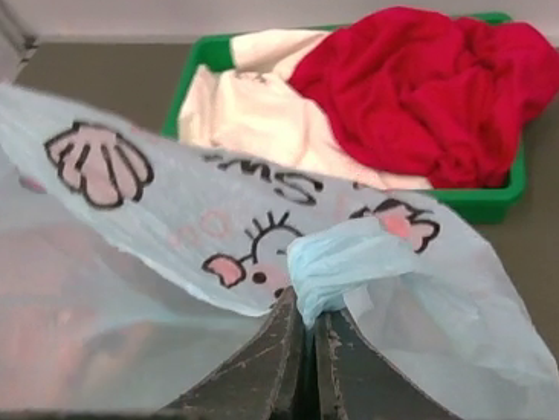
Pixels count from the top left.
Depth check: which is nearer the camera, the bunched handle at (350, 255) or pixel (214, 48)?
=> bunched handle at (350, 255)
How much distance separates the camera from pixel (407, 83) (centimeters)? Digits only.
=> 61.0
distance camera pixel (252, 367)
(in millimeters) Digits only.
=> 93
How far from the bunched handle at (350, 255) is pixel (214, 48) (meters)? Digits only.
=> 0.631
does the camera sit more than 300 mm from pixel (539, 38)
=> yes
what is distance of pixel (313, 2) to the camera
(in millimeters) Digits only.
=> 751
